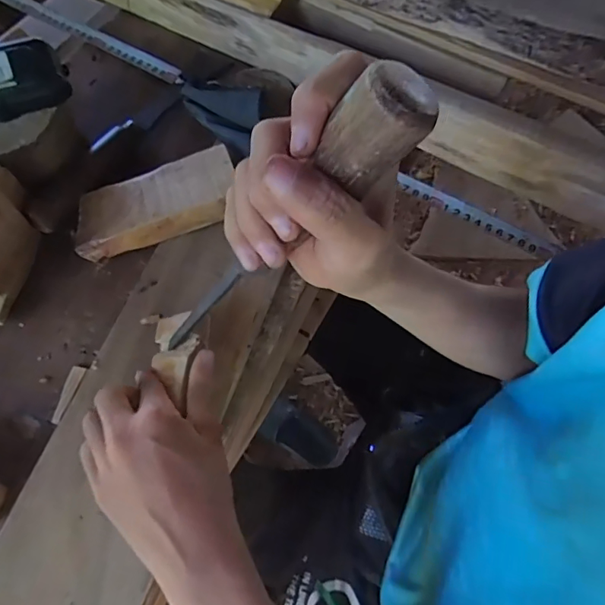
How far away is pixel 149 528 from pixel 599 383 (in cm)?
23.5

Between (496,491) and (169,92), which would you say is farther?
(169,92)

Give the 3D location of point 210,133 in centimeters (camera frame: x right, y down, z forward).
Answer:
(-8.3, -15.1, 41.5)

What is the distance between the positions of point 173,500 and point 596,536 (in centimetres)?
19.2

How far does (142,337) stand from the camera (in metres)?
0.354

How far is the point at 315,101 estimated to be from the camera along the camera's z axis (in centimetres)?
16.2

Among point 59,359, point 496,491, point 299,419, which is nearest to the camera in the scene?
point 496,491

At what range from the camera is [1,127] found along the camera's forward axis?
1.177 ft

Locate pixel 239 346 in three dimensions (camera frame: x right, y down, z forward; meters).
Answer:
(-0.049, 0.032, 0.364)

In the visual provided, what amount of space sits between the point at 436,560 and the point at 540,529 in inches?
4.47

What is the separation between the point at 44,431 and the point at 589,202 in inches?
18.53

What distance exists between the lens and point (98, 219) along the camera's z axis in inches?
14.72

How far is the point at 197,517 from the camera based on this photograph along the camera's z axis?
25.2 cm

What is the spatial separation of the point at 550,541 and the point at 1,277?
14.89 inches

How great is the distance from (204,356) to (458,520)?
197 mm

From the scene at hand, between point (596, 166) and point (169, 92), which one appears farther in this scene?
point (169, 92)

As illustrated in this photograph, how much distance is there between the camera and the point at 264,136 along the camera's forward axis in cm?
18.3

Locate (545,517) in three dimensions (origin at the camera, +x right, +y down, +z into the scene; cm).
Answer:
(11.6, 10.3, 24.6)

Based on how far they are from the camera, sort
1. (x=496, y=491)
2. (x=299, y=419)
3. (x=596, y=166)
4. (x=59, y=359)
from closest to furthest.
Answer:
1. (x=496, y=491)
2. (x=59, y=359)
3. (x=596, y=166)
4. (x=299, y=419)

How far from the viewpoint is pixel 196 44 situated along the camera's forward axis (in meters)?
0.502

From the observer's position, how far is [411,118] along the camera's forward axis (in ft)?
0.487

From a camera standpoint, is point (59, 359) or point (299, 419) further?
point (299, 419)

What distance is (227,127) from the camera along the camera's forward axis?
40.8 centimetres
